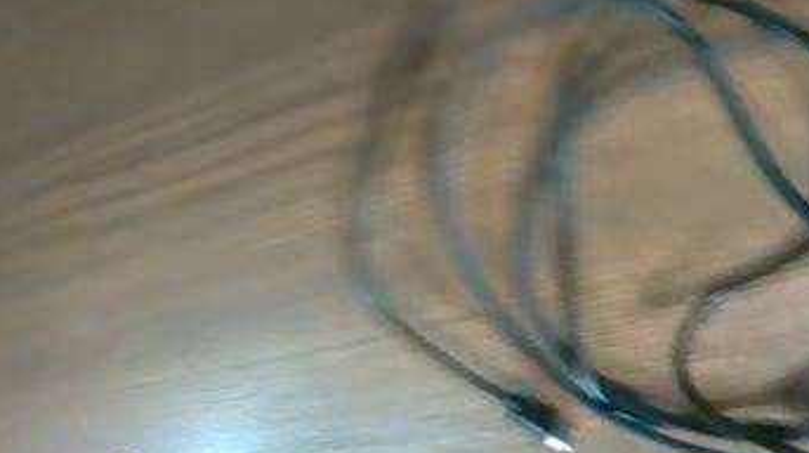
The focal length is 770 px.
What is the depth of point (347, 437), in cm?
29.4
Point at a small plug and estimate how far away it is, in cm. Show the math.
Position in the image: (534, 414)
Endpoints: (513, 399), (564, 437)
Size in the image = sqrt((564 - 513)**2 + (437 - 399)**2) = 64 px
True size ~ 2.1 cm
Distance = focal length * true size / size in the image = 770 * 2.1 / 64 = 25.3 cm
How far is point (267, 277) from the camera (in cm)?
28.6
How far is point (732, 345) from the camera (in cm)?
23.0
